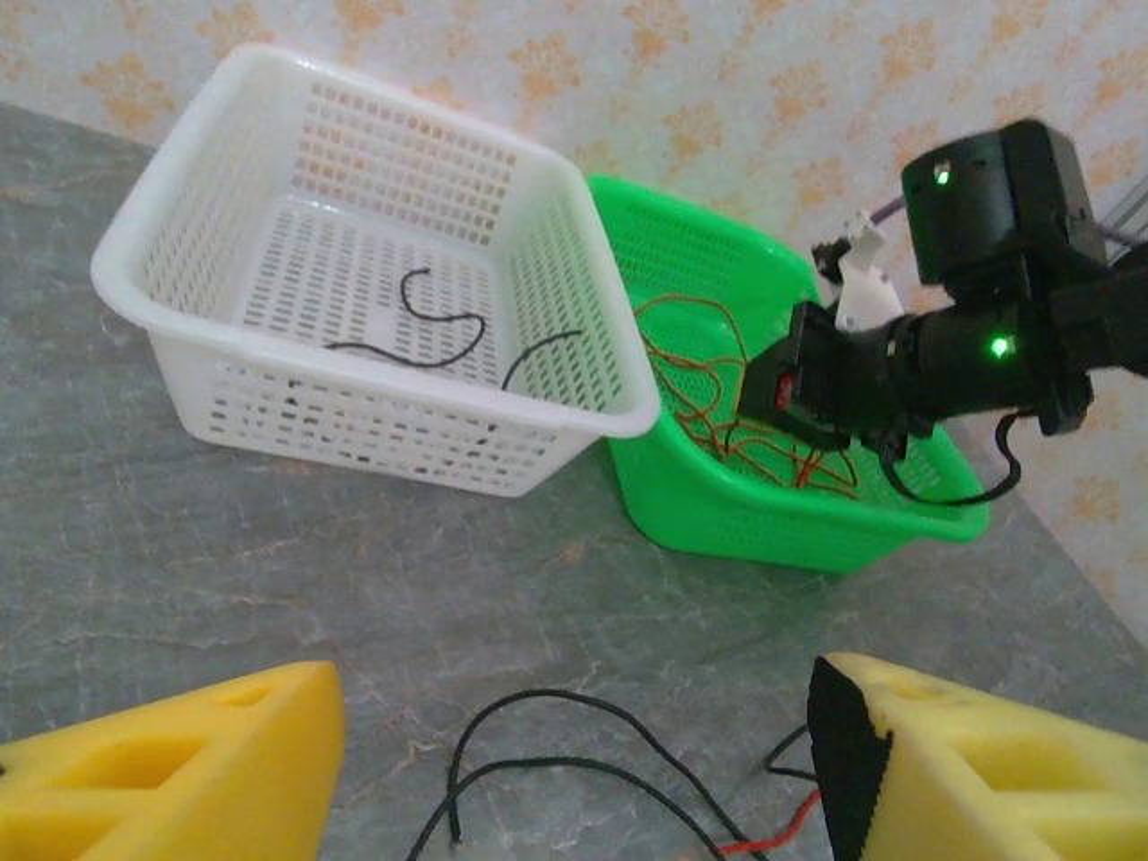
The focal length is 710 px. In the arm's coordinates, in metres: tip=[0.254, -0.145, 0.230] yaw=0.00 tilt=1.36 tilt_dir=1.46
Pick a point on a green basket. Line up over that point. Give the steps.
Green basket: pixel (695, 501)
Where the gripper would land: below the image
Error right in the image ≈ 0.149 m
Error up in the image ≈ 0.237 m
Image right, in the arm's axes = (cos(yaw), sin(yaw)) = (cos(0.00), sin(0.00)) = (1.000, 0.000)
Image up, in the arm's axes = (-sin(yaw), cos(yaw)) = (0.000, 1.000)
Move = error right × image right + error up × image up = 0.149 × (1.000, 0.000) + 0.237 × (0.000, 1.000) = (0.149, 0.237) m
New position = tip + move = (0.254, -0.145) + (0.149, 0.237) = (0.403, 0.092) m
Distance to move = √(0.149² + 0.237²) = 0.280 m
Already lined up (within 0.02 m)? 0.280 ≥ 0.02, so no
